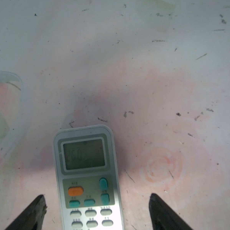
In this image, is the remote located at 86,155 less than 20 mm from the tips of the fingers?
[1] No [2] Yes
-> 1
